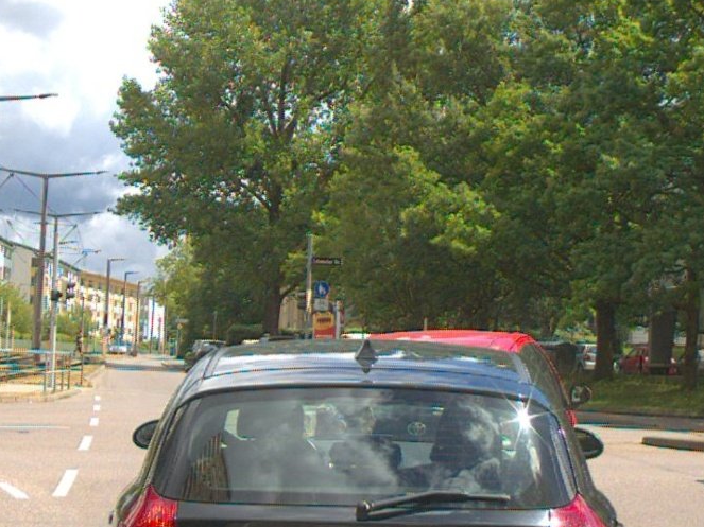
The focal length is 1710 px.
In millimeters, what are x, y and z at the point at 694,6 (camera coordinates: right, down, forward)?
(7919, -5657, 40191)

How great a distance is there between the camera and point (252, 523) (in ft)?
15.3

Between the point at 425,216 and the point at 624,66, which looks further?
the point at 425,216

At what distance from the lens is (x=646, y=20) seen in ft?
139

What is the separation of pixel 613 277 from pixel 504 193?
8726 millimetres

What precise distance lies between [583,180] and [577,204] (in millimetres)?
2775

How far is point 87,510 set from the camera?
13536 millimetres

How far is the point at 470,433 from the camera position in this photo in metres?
6.11

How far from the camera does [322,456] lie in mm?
6133

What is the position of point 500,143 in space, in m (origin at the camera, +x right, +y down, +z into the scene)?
(3.96, -3.06, 46.28)

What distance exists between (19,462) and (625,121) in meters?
22.2

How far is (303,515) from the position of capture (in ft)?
15.4

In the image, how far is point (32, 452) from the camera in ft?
65.5

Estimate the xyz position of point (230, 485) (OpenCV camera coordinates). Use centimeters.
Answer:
(-35, 60, 488)

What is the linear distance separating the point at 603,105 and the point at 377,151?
15626mm

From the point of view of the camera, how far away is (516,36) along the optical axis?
1959 inches

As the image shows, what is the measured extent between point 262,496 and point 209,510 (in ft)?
0.50

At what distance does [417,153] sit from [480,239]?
3096 millimetres

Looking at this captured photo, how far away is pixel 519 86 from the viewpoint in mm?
47914
